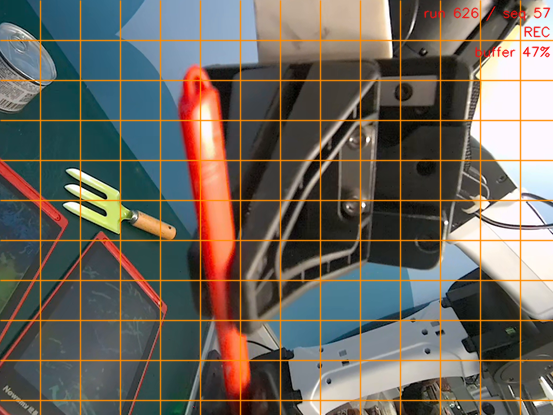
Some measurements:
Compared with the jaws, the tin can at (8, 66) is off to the left.
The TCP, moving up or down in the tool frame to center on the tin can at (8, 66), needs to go 13 millimeters up.
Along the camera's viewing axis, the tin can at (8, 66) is 384 millimeters out.
